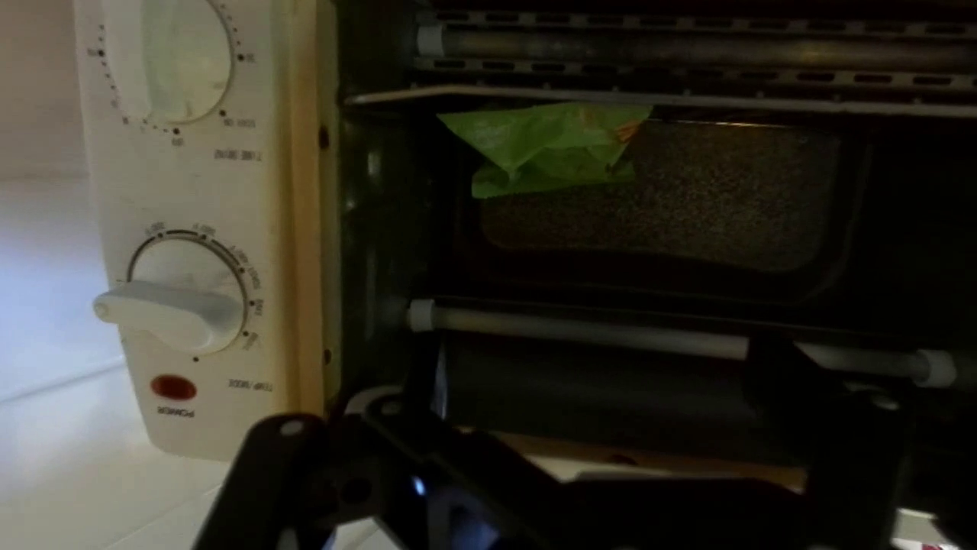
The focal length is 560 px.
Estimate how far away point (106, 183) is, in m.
0.181
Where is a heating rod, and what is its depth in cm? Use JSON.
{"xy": [581, 326], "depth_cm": 28.1}
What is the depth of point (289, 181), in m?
0.181
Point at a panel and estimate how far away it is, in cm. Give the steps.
Location: (191, 194)
Endpoints: (100, 230), (290, 226)
Apparent size = √((290 - 100)² + (230 - 226)²) = 190 px
True size ≈ 6.3 cm
Depth = focal length × true size / apparent size = 560 × 6.3 / 190 = 18.6 cm
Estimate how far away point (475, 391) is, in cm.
23.9
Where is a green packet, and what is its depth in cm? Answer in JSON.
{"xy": [545, 149], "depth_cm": 24.2}
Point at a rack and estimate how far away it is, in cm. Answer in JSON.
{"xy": [762, 101], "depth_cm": 17.6}
